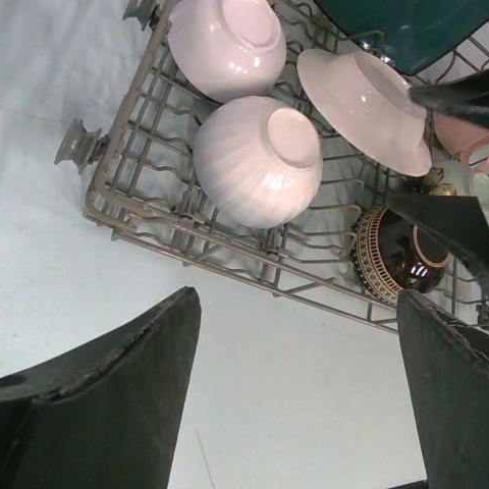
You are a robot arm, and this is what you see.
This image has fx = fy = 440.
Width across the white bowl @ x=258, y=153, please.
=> approximately 10.8 cm
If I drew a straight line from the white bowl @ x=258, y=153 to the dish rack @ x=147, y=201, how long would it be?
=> approximately 9.6 cm
